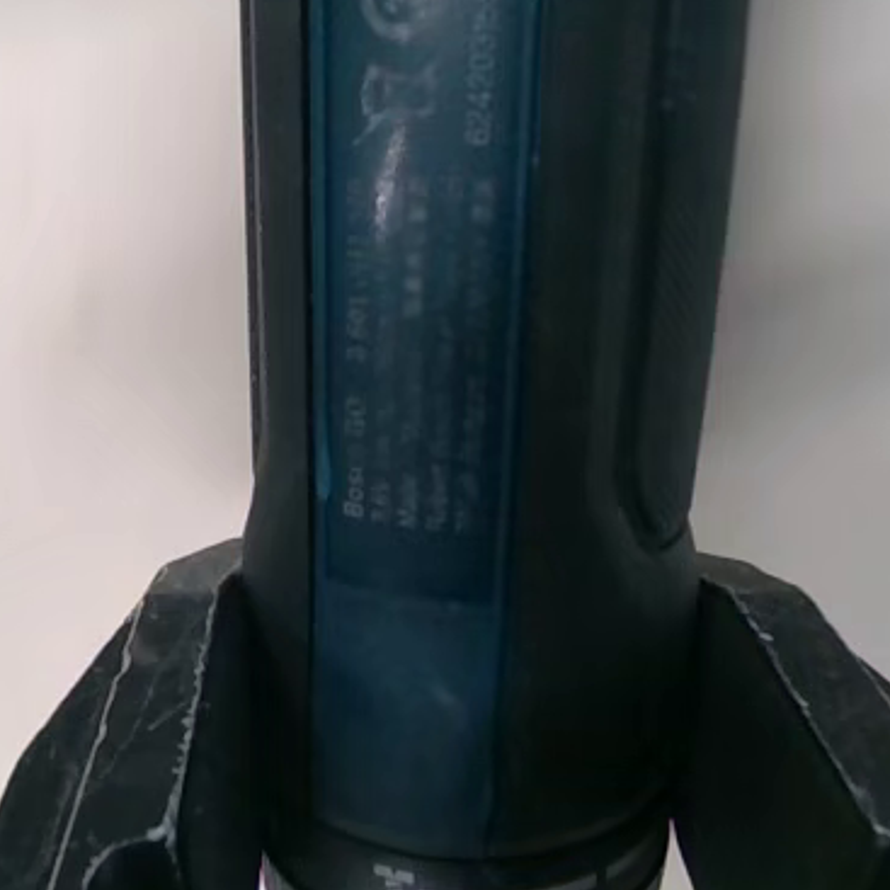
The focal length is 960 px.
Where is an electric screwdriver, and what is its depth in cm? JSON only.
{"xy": [495, 69], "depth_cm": 5.7}
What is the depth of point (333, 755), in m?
0.073
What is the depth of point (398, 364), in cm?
6.2
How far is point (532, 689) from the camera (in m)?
0.069
